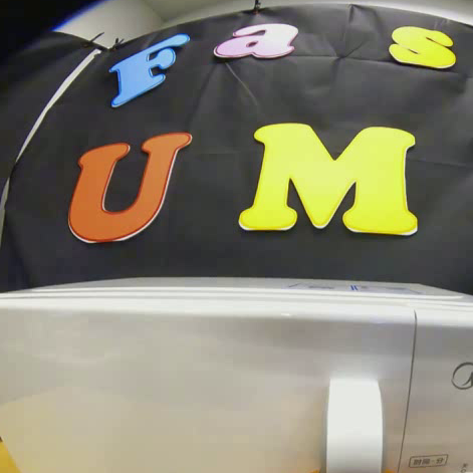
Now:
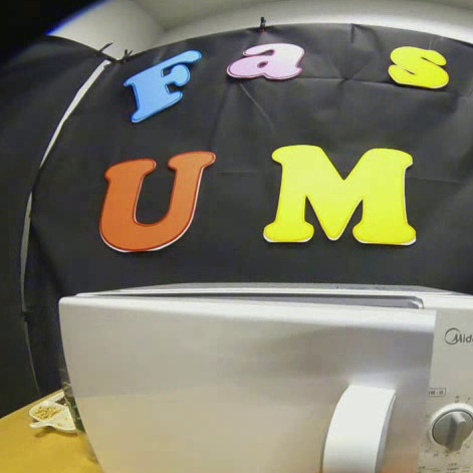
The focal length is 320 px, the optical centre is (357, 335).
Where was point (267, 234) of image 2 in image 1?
[243, 221]
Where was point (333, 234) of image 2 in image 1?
[320, 221]
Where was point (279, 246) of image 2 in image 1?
[257, 235]
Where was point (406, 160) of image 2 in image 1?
[407, 140]
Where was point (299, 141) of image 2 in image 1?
[286, 119]
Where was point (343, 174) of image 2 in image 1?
[334, 154]
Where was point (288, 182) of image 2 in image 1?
[271, 163]
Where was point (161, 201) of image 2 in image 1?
[131, 186]
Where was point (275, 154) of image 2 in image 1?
[258, 133]
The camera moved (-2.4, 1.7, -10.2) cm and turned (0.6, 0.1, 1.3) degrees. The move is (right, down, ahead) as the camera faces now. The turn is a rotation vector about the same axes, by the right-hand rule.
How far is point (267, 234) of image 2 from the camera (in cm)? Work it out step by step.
In image 1: (243, 221)
Lens distortion: too large to triangulate
Estimated depth ~ 64.5 cm
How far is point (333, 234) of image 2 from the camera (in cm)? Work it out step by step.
In image 1: (320, 221)
Lens distortion: too large to triangulate
Estimated depth ~ 66.2 cm
